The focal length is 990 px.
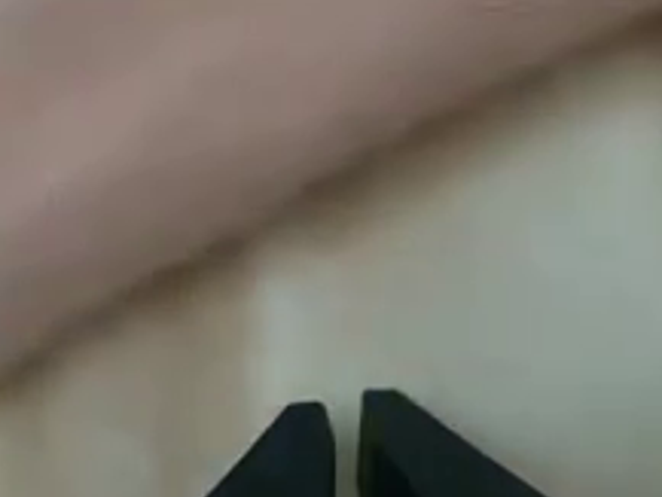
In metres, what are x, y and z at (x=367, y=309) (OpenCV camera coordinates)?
(0.004, 0.007, 0.119)

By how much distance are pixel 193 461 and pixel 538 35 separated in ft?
0.208

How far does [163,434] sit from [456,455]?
0.146 ft

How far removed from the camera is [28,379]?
0.418ft

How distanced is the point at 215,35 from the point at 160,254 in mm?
27

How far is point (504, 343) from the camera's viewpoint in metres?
0.115

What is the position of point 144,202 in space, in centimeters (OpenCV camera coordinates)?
(-2.2, -0.5, 11.6)

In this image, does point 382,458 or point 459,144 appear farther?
point 459,144

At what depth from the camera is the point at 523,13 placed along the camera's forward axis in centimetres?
10.7

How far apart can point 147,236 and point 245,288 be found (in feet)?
0.045

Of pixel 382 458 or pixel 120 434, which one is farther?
pixel 120 434

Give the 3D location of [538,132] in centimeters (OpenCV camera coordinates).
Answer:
(2.4, -1.3, 11.8)

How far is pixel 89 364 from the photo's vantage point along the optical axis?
4.94 inches

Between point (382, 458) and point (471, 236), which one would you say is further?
point (471, 236)

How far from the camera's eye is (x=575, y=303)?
0.114 m

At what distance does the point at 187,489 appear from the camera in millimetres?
119

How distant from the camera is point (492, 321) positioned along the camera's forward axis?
0.116 meters

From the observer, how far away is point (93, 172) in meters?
0.117

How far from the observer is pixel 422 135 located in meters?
0.121

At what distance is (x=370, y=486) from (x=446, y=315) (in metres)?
0.029

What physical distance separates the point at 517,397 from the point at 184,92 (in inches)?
2.04
